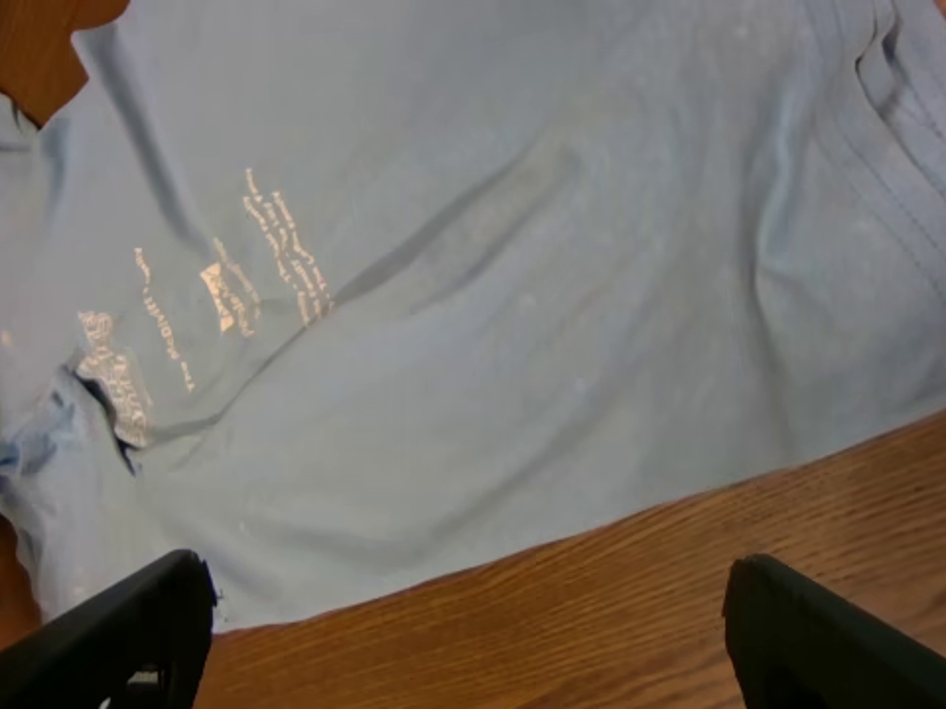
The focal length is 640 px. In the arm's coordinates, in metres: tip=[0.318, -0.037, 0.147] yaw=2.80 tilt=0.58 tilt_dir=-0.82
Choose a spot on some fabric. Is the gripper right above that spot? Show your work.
Fabric: pixel (430, 276)
Where the gripper would land: (690, 386)
Offset right in the image ≈ -0.112 m
Offset up in the image ≈ 0.035 m
Image right, in the arm's axes = (cos(yaw), sin(yaw)) = (cos(2.80), sin(2.80)) = (-0.942, 0.335)
Image up, in the arm's axes = (-sin(yaw), cos(yaw)) = (-0.335, -0.942)
Move = offset right · image right + offset up · image up = -0.112 · (-0.942, 0.335) + 0.035 · (-0.335, -0.942) = (0.094, -0.070) m
Goal = tip + move = (0.318, -0.037) + (0.094, -0.070) = (0.412, -0.107) m
Length of the move = √(0.094² + (-0.070)²) = 0.117 m
Lined up (within 0.02 m)? 0.117 ≥ 0.02, so no
